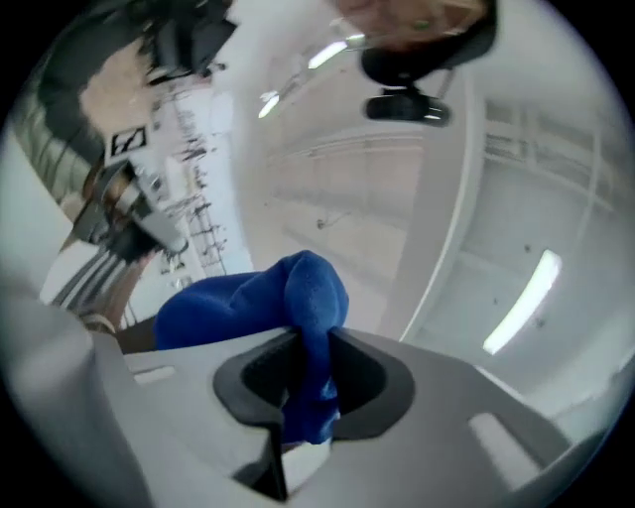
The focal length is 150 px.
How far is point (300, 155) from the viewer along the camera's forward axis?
3.517m

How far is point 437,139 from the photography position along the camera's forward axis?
45.4cm

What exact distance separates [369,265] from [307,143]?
10.461 feet

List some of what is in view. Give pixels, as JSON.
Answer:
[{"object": "cloth", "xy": [263, 303]}]

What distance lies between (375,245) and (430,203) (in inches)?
84.70

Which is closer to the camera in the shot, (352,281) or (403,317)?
(403,317)

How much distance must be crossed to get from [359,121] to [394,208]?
158.5 cm

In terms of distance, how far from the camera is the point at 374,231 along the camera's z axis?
259.0cm

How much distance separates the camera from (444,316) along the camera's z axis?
1.906m

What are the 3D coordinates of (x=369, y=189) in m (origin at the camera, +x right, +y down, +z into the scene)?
(0.884, -1.090, 2.388)

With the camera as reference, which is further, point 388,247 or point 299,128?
point 299,128

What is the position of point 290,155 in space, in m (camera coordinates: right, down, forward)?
(-0.802, -2.790, 3.824)

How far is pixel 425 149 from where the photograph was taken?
512 millimetres

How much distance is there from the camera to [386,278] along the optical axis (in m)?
2.681

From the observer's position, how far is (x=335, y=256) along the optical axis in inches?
144.94

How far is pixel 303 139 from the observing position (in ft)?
10.534

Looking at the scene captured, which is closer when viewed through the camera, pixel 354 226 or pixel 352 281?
pixel 354 226

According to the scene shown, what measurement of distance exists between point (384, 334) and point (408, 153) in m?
2.230
